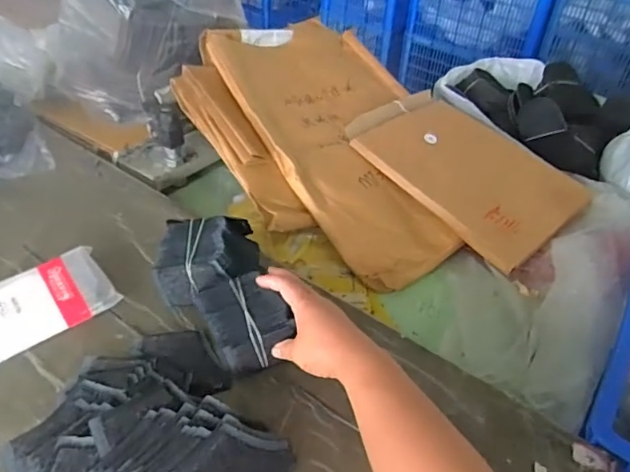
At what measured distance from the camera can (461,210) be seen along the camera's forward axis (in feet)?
2.579

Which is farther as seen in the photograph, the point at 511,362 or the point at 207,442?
the point at 511,362

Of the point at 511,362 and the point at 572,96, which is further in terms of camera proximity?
the point at 572,96

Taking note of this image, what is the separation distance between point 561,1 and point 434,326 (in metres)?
1.881

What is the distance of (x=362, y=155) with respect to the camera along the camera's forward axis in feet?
2.696

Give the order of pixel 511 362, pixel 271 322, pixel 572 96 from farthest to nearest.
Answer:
1. pixel 572 96
2. pixel 511 362
3. pixel 271 322

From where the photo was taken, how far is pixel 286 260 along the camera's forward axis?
0.710 metres

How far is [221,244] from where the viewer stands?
59.8 cm

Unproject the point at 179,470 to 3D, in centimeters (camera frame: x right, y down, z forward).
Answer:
(-11.7, 20.4, 44.7)

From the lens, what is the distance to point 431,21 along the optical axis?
231.3cm

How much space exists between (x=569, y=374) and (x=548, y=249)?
0.212 metres

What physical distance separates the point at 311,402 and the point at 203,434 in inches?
4.67

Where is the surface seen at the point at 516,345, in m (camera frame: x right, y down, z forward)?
(0.256, 0.139, 0.621)

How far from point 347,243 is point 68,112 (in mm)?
566

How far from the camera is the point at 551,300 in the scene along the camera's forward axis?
26.04 inches

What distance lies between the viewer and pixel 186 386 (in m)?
0.545

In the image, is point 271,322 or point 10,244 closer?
point 271,322

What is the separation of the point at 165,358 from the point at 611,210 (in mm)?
691

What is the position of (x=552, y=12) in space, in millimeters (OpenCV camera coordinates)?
(983, -925, 2011)

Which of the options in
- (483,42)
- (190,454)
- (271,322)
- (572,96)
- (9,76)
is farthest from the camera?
(483,42)

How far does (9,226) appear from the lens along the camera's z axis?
71.7 cm

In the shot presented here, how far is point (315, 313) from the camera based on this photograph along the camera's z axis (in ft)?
1.620

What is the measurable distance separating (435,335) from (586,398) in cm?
18.9
